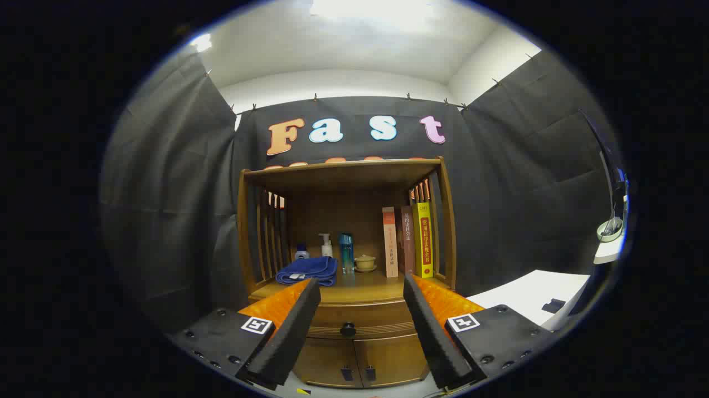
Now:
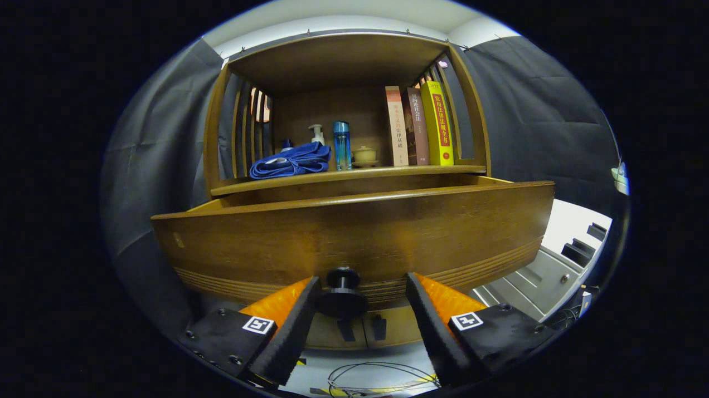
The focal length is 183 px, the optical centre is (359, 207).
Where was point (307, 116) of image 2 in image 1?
[317, 218]
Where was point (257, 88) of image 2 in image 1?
[272, 193]
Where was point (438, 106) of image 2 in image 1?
[424, 230]
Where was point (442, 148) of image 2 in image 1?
[424, 266]
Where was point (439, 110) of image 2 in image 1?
[425, 234]
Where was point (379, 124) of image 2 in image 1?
[378, 232]
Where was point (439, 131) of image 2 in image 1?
[423, 253]
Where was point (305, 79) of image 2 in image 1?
[315, 189]
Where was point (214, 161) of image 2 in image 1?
[250, 274]
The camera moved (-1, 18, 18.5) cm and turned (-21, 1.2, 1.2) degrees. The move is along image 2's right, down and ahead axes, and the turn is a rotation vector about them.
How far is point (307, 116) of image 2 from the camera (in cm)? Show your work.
In image 1: (317, 218)
Lens distortion: too large to triangulate
Estimated depth ≈ 59.6 cm
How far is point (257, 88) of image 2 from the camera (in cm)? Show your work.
In image 1: (272, 193)
Lens distortion: too large to triangulate
Estimated depth ≈ 42.2 cm
